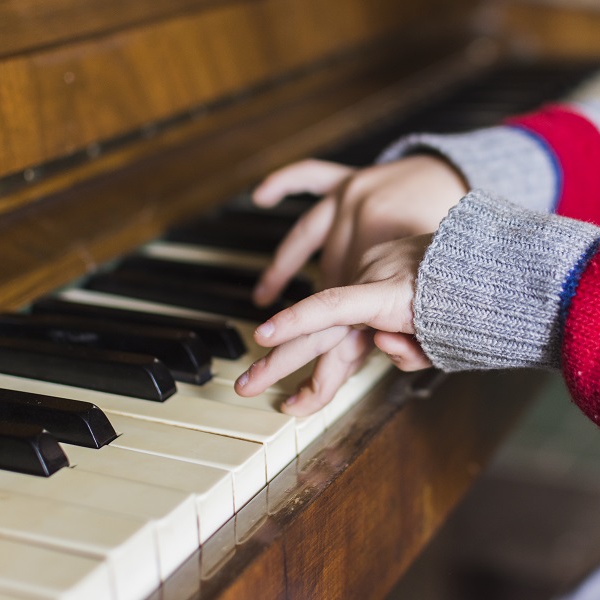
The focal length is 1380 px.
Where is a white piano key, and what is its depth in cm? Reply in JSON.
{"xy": [163, 476], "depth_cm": 38.6}
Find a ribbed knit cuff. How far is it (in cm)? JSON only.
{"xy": [496, 286], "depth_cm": 43.1}
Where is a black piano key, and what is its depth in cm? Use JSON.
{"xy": [113, 338], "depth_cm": 45.8}
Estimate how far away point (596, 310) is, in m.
0.416
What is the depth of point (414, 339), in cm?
45.2
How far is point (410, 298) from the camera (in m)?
0.436
